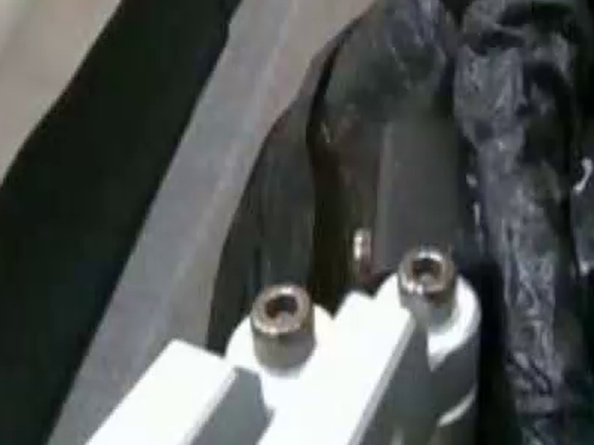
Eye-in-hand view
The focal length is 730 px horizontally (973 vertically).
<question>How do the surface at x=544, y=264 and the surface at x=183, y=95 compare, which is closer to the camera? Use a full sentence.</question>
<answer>Of the surface at x=544, y=264 and the surface at x=183, y=95, nearest the camera position is the surface at x=544, y=264.</answer>
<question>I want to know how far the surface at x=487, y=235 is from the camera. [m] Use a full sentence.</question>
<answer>The range from the camera to the surface at x=487, y=235 is 0.100 m.</answer>
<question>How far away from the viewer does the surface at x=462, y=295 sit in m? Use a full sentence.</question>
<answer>The surface at x=462, y=295 appears at a camera distance of 0.094 m.</answer>
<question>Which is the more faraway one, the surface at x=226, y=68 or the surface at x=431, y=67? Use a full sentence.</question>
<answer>Between the surface at x=226, y=68 and the surface at x=431, y=67, the greater distance from the camera belongs to the surface at x=226, y=68.</answer>
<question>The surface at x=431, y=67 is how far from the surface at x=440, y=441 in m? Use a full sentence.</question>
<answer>The straight-line distance between the surface at x=440, y=441 and the surface at x=431, y=67 is 0.054 m.</answer>
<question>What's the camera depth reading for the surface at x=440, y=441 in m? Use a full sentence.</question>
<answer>The surface at x=440, y=441 is at a depth of 0.094 m.</answer>
